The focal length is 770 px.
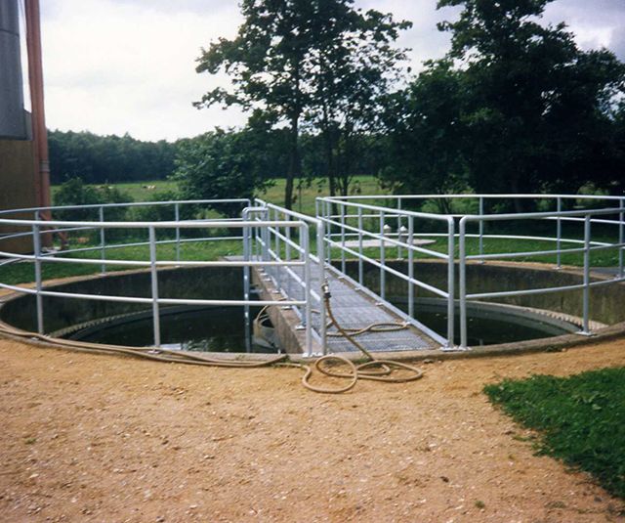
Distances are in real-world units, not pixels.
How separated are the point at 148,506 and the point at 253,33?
19.6 metres

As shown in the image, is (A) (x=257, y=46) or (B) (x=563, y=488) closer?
(B) (x=563, y=488)

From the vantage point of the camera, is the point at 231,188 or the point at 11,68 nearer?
the point at 11,68

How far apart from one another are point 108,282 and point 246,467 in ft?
30.2

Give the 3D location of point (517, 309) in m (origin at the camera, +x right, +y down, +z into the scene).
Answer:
(3.30, 0.77, 12.48)

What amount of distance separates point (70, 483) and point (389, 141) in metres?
18.5

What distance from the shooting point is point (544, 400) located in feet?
16.6

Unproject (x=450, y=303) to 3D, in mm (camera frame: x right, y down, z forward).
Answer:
(1195, 363, 6695)

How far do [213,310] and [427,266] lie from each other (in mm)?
3910

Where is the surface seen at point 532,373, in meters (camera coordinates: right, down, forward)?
(1.68, 0.86, 5.92)

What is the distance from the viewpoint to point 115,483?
4086 mm

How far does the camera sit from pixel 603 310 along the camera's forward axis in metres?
10.8

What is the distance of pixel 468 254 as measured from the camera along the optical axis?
14.7 meters

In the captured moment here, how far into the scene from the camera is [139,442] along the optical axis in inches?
183

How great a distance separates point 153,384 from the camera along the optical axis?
5871mm

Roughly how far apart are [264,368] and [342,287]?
4.15 meters

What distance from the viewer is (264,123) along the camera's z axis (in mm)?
22391

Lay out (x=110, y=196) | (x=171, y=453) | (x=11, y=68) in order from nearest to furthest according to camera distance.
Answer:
(x=171, y=453) < (x=11, y=68) < (x=110, y=196)

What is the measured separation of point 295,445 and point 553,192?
17.6m

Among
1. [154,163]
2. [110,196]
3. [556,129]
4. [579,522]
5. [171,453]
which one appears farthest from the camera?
[154,163]

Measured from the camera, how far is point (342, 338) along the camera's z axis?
741 cm

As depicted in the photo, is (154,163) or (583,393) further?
(154,163)

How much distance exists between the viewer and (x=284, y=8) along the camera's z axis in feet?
70.7
